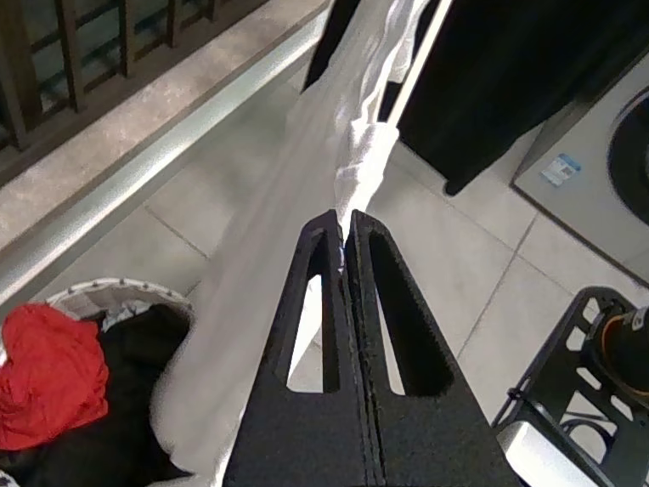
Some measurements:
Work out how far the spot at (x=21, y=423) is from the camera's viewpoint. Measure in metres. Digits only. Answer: 0.729
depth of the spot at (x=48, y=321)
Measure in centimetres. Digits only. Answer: 76.7
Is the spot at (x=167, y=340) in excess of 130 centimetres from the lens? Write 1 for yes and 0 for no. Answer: 0
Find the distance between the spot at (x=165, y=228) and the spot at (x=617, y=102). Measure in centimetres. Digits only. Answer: 110.5
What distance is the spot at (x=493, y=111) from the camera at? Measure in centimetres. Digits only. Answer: 78.0
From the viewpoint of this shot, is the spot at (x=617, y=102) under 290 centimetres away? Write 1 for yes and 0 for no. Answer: 1
